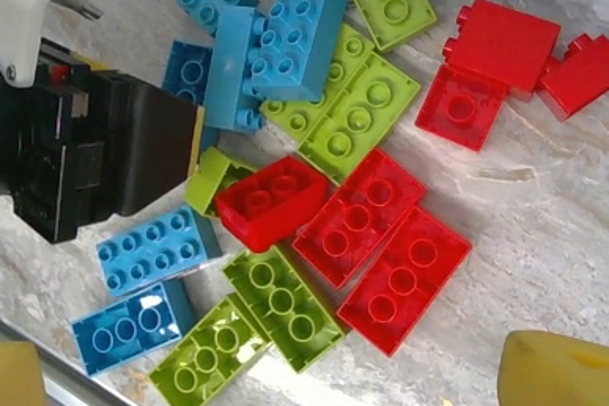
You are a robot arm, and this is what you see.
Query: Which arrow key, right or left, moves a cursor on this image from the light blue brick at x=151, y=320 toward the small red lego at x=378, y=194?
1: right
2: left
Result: 1: right
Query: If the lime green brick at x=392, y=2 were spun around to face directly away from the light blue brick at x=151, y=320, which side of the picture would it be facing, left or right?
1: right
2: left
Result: 1: right
